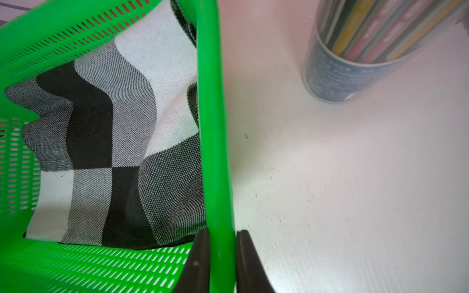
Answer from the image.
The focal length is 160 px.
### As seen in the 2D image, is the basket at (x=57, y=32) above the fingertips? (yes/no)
yes

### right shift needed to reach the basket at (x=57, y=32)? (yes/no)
no

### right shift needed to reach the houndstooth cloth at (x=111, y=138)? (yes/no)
no

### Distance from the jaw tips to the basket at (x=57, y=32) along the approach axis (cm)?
13.5

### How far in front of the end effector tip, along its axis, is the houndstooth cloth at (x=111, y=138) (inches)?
5.0

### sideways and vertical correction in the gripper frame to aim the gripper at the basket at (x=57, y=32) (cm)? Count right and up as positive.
-17.6, 11.1

